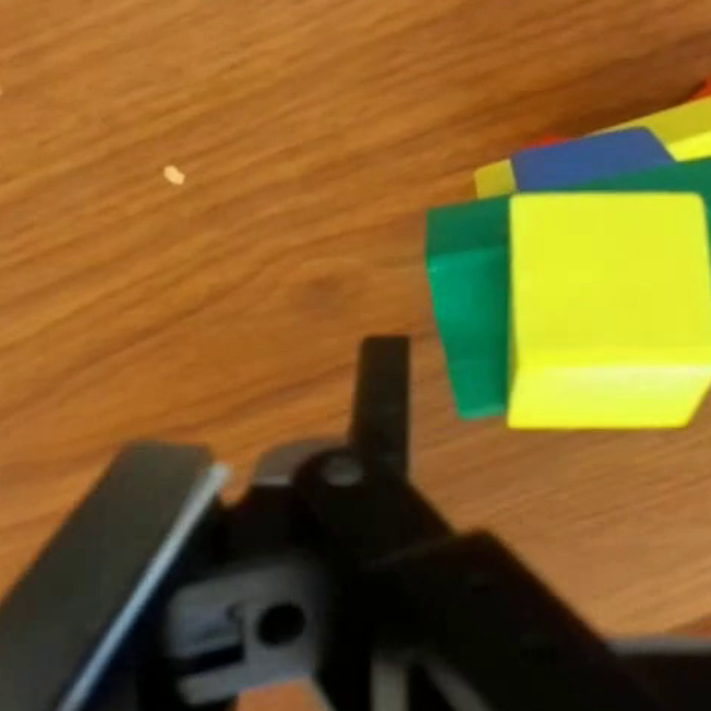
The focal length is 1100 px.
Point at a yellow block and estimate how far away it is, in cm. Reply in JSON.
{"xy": [610, 273], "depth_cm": 16.6}
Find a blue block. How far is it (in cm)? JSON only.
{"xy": [604, 155], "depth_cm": 21.1}
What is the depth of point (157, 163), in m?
0.287
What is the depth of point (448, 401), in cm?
31.1
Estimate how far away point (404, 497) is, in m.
0.117
